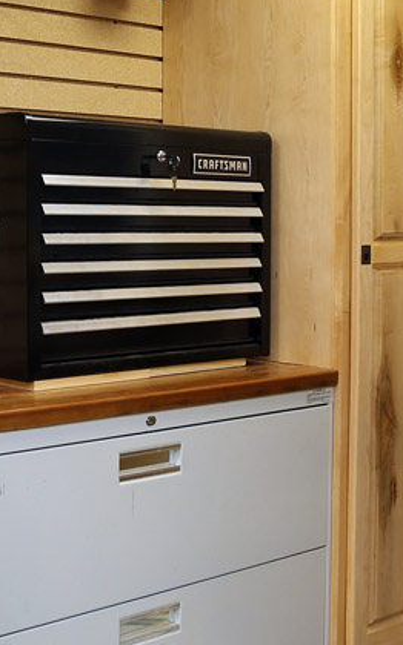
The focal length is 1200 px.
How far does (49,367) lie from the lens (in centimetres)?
251

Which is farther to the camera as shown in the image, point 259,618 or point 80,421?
point 259,618

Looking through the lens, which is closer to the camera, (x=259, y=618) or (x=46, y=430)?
(x=46, y=430)

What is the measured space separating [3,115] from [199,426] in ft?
2.58

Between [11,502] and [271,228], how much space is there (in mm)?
1160

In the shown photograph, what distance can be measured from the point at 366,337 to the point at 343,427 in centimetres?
24

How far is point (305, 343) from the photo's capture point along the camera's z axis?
10.0ft

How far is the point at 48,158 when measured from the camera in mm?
2476

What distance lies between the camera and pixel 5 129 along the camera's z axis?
2491mm

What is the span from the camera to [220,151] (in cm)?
291

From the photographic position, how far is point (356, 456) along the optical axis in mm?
3046

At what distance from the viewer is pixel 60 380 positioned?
254cm

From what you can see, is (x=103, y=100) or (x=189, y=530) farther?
(x=103, y=100)

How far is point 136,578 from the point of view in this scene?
8.27 ft

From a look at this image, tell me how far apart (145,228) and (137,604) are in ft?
2.75

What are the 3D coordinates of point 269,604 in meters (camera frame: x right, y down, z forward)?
(0.17, 0.68, 2.87)

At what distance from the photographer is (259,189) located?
3022 mm

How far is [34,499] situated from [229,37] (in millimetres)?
1443

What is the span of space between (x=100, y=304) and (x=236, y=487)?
20.9 inches

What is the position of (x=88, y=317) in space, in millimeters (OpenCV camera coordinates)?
(-245, -11, 2610)

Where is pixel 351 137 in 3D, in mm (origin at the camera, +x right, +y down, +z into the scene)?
(366, -451, 2987)
